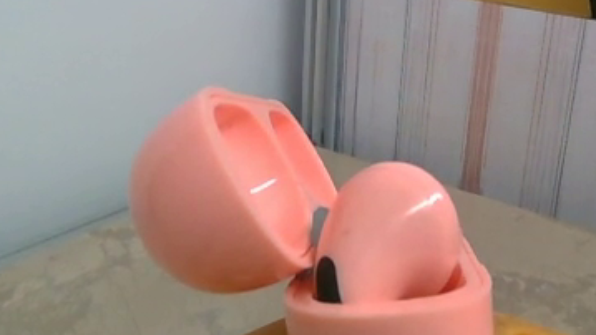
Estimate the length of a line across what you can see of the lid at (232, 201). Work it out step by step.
Actual size ≈ 2.1 cm
Edge pixels: (184, 105), (273, 283)
Apparent size = √((273 - 184)² + (283 - 105)²) = 199 px
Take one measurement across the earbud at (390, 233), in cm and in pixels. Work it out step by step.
Actual size ≈ 1.5 cm
Edge pixels: (321, 233), (460, 233)
Apparent size = 460 - 321 = 139 px
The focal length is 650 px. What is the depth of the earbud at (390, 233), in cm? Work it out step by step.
Depth = focal length × actual size / apparent size = 650 × 1.5 / 139 = 7.0 cm
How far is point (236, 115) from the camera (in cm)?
7.4
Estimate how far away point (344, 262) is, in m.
0.063
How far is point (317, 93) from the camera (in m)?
0.968
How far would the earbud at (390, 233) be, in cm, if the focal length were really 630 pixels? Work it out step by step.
Depth = focal length × actual size / apparent size = 630 × 1.5 / 139 = 6.8 cm
